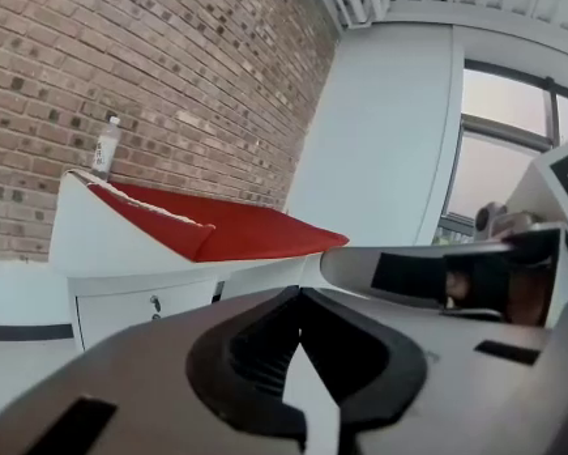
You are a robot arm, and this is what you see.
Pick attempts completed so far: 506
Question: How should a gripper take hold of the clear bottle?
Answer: Grip it gently around the middle of its body so that it is neither crushed nor tipped over.

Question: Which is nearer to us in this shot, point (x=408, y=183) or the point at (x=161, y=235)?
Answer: The point at (x=161, y=235)

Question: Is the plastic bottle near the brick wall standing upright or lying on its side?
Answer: Standing upright

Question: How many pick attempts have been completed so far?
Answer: 506 pick attempts

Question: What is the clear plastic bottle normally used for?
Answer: It is normally used for holding a drink such as water.

